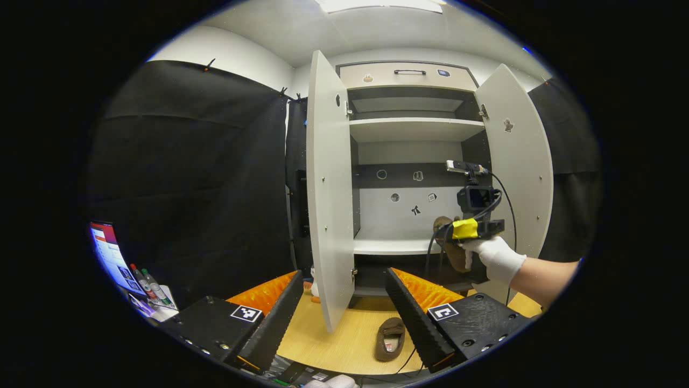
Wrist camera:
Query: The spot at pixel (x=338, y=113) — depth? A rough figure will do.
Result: 39cm
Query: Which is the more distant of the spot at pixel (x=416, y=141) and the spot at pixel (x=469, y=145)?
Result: the spot at pixel (x=416, y=141)
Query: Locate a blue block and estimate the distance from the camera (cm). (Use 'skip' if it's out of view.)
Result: skip
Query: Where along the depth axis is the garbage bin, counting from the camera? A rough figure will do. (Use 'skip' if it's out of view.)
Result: skip
